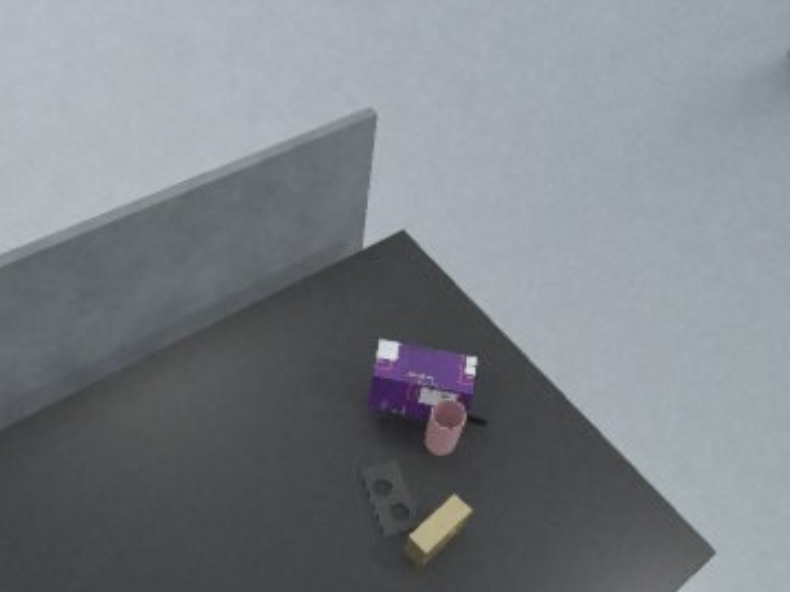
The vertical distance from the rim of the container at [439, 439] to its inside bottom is 7.8 centimetres.
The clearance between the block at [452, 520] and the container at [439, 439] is 8.4 centimetres.
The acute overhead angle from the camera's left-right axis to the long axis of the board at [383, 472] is 70 degrees.
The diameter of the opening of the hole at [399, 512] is 2.7 centimetres.
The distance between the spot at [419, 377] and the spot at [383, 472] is 14.4 centimetres.
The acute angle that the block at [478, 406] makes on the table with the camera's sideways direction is 74 degrees.
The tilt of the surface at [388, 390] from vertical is 1 degree.
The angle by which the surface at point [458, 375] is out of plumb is 90 degrees.
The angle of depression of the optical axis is 51 degrees.
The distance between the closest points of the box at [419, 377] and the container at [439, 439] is 1.0 centimetres.
